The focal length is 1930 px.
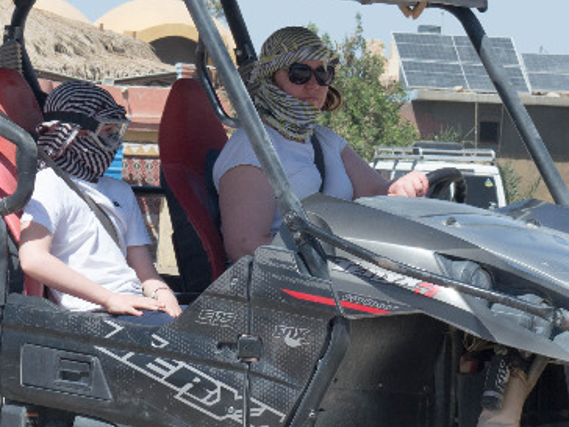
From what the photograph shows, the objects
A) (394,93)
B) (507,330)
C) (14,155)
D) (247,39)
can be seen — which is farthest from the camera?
(394,93)

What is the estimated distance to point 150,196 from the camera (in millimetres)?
8154

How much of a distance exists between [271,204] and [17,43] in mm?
1843

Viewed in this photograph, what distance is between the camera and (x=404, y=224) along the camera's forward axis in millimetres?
5515

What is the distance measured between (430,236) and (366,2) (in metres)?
1.22

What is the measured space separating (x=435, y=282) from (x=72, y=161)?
5.68 ft

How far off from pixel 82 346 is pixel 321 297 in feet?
2.87

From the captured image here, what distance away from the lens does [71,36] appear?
31659 mm

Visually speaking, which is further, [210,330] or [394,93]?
[394,93]

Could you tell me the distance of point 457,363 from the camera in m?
5.89

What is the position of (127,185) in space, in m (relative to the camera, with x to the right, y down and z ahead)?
(-0.57, -0.10, 6.97)

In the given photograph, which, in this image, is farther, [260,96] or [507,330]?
[260,96]

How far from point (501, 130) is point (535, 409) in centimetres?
3496

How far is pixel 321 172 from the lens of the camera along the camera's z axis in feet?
21.9

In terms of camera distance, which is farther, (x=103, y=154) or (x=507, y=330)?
(x=103, y=154)

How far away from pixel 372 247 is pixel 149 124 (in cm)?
2009

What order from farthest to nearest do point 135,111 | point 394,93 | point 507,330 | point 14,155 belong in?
point 394,93 > point 135,111 > point 14,155 > point 507,330

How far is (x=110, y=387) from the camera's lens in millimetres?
5914

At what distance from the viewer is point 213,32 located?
5804 mm

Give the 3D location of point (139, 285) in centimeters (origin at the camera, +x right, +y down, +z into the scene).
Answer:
(-49, 24, 652)

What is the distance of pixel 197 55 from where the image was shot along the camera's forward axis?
706 centimetres

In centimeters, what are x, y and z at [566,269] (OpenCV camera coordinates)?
(79, 16, 549)

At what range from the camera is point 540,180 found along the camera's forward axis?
7029mm
